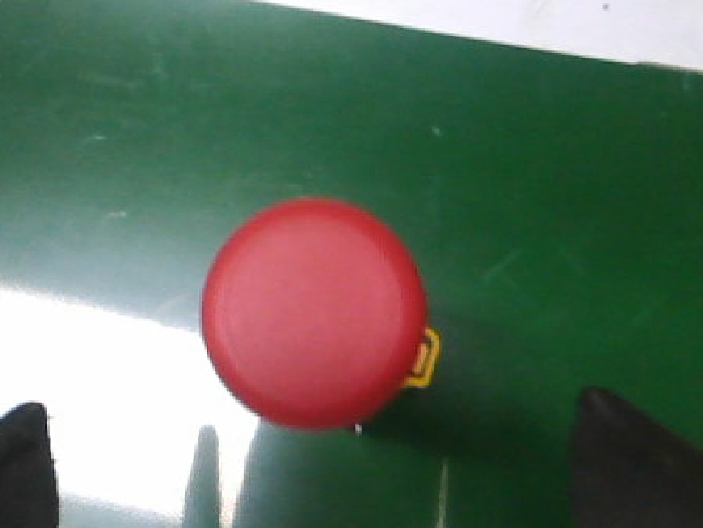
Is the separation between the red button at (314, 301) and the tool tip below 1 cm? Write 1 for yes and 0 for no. 0
